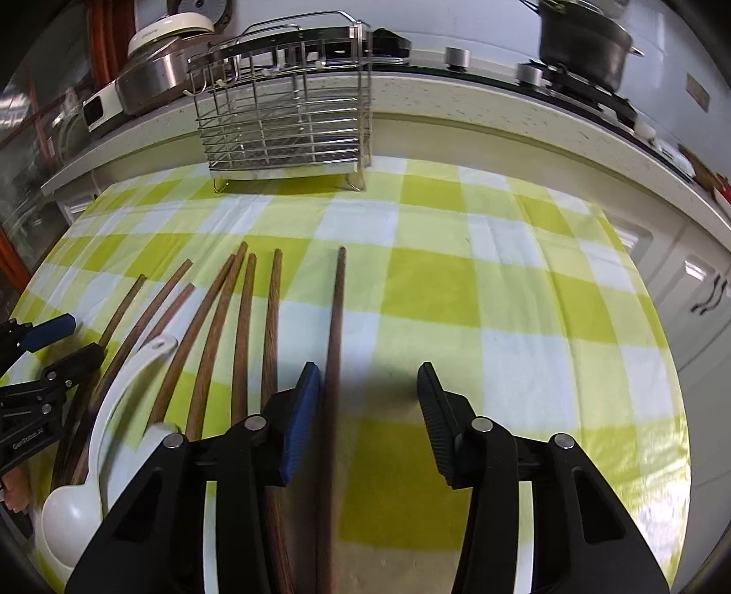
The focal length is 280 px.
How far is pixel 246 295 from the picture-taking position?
160mm

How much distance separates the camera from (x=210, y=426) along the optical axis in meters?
0.11

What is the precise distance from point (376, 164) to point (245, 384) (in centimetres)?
24.5

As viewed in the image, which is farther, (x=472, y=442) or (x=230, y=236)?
(x=230, y=236)

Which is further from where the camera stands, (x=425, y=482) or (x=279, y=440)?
(x=425, y=482)

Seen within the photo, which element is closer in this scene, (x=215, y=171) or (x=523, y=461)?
(x=523, y=461)

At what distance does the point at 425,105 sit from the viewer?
0.22m

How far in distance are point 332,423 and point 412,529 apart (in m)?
0.06

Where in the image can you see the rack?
[283, 105]

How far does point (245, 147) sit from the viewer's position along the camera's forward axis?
0.21 metres

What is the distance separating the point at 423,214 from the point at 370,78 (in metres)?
0.14

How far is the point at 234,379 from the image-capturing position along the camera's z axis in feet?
0.42

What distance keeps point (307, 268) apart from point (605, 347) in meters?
0.20

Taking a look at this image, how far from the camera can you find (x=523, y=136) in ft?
0.72

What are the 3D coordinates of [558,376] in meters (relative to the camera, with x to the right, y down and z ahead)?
(0.106, 0.041, 0.126)

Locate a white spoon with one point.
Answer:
(112,395)

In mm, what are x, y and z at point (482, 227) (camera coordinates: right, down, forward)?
(91, -59, 205)

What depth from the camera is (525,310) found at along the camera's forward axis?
6.06 inches

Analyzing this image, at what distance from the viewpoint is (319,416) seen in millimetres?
118
